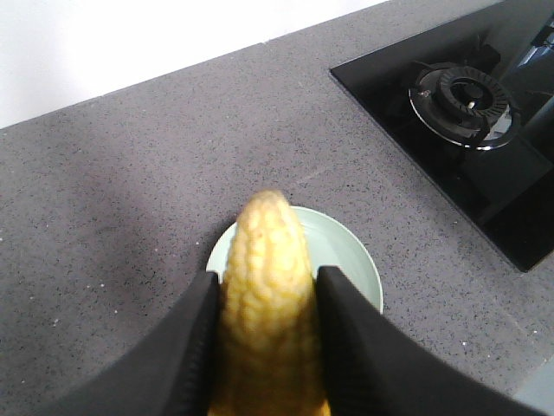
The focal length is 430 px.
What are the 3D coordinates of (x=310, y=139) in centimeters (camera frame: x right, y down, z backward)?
(5.9, -6.9, -61.5)

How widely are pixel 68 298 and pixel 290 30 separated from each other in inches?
21.24

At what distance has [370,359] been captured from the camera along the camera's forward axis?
7.3cm

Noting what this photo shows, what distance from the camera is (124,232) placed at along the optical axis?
0.495 m

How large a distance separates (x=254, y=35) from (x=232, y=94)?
125 mm

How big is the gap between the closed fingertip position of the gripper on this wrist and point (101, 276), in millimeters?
394

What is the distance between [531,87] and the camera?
2.439 ft

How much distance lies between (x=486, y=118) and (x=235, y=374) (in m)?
0.666

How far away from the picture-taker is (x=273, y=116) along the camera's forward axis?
0.628 meters

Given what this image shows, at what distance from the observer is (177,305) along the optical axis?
94 mm

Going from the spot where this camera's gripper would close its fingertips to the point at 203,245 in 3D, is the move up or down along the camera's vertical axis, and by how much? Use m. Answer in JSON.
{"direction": "down", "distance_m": 0.039}

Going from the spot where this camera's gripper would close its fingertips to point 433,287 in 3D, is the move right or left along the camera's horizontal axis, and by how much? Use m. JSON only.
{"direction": "right", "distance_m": 0.194}

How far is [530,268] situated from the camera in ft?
1.781

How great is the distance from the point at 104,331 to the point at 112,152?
22.7 cm

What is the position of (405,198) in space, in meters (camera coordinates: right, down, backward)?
(0.183, 0.016, -0.580)

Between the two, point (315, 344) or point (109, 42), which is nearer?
point (315, 344)

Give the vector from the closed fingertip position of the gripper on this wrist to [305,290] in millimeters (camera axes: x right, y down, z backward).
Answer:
(8, -6, 21)

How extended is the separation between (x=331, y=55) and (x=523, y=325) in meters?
0.481

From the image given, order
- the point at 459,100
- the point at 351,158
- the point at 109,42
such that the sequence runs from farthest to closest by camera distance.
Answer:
1. the point at 459,100
2. the point at 351,158
3. the point at 109,42

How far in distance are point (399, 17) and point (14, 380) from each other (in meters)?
0.803

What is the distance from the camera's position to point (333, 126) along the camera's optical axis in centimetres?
63.3

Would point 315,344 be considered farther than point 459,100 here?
No

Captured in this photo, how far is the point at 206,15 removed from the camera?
1.987ft

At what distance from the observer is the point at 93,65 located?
558 millimetres

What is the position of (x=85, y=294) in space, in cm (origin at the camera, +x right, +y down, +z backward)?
(-19.4, 11.3, -45.1)

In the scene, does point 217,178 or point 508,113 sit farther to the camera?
point 508,113

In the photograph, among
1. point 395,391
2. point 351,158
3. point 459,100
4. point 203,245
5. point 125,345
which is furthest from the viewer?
point 459,100
